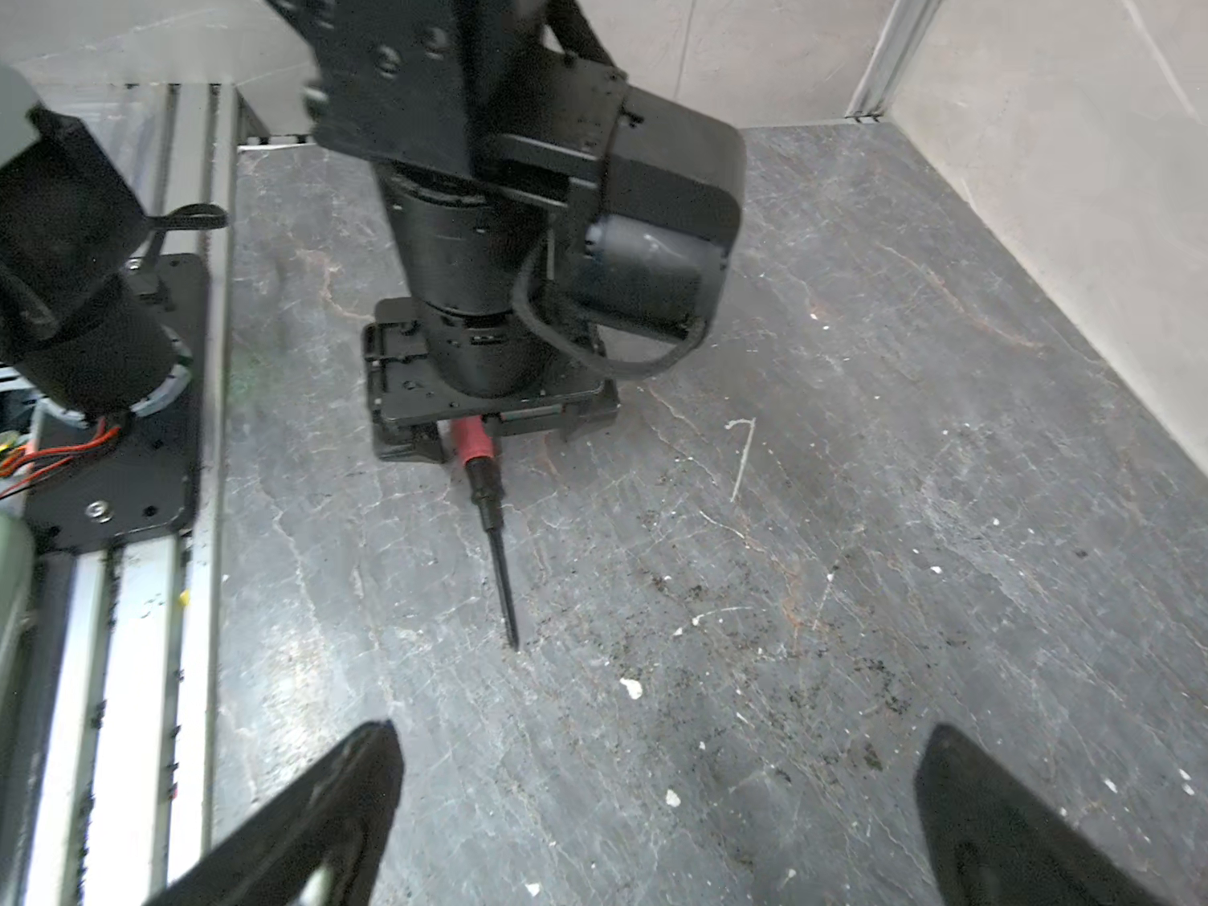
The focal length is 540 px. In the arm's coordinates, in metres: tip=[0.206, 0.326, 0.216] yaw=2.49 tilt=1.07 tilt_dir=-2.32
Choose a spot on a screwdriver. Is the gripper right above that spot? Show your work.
Screwdriver: pixel (487, 496)
Going straight down, the gripper lands at: (574, 799)
Offset right in the image ≈ -0.064 m
Offset up in the image ≈ 0.142 m
Image right, in the arm's axes = (cos(yaw), sin(yaw)) = (cos(2.49), sin(2.49)) = (-0.795, 0.606)
Image up, in the arm's axes = (-sin(yaw), cos(yaw)) = (-0.606, -0.795)
Move = offset right * image right + offset up * image up = -0.064 * (-0.795, 0.606) + 0.142 * (-0.606, -0.795) = (-0.035, -0.152) m
Goal = tip + move = (0.206, 0.326) + (-0.035, -0.152) = (0.171, 0.174) m
Distance to move = sqrt((-0.035)^2 + (-0.152)^2) = 0.156 m
Lined up (within 0.02 m)? 0.156 >= 0.02, so no
